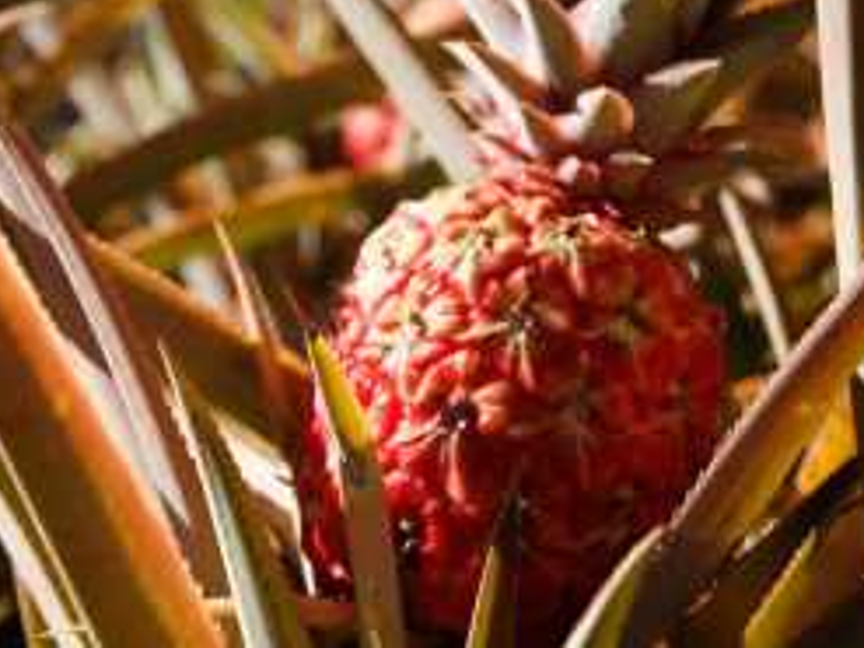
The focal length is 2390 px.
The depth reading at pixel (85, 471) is 53.1cm.
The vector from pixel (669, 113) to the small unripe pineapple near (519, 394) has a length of 8.2cm.
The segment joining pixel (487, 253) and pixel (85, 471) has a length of 11.5cm.
